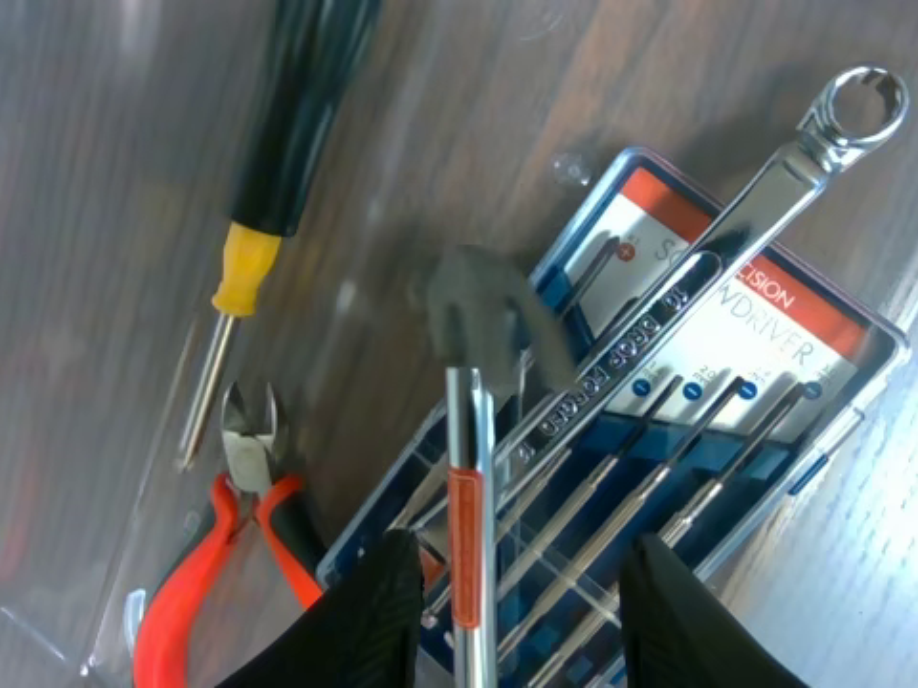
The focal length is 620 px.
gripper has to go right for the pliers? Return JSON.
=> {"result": false}
